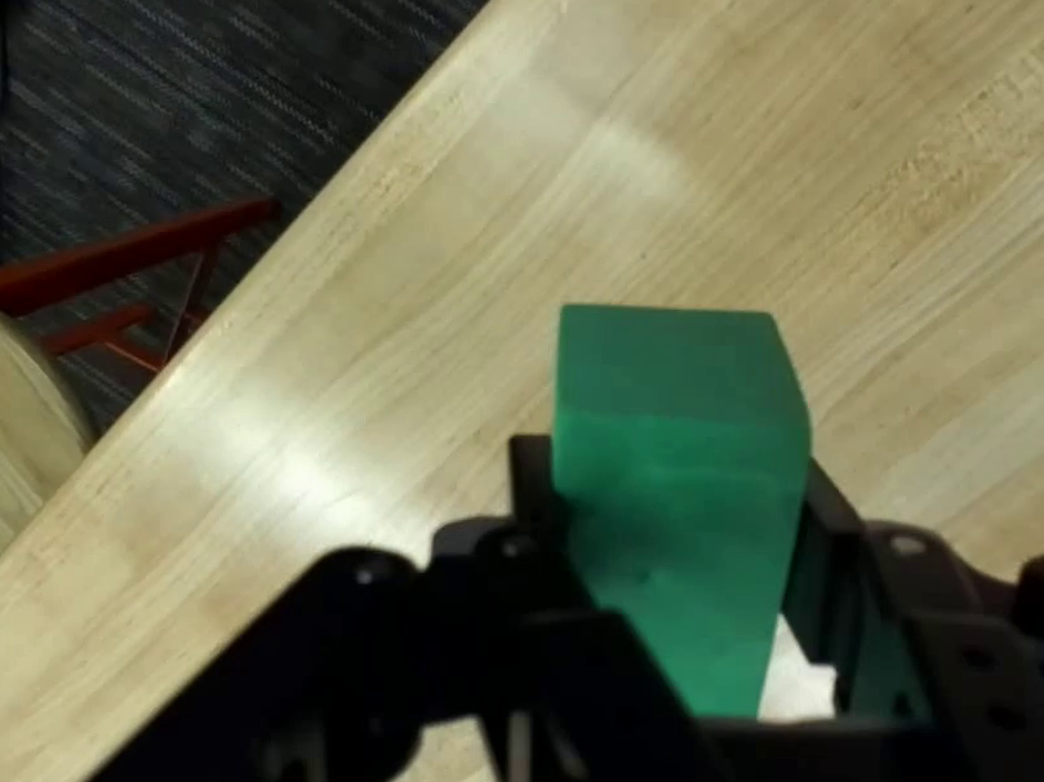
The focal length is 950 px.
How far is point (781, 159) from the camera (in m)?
0.313
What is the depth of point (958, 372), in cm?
31.8
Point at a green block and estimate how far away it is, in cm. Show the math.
Position in the image: (679, 434)
Endpoints: (570, 507), (798, 517)
Size in pixels = √((798 − 570)² + (517 − 507)²) = 228 px
Actual size ≈ 3.4 cm
Distance = focal length × actual size / size in pixels = 950 × 3.4 / 228 = 14.2 cm
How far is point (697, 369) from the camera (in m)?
0.154
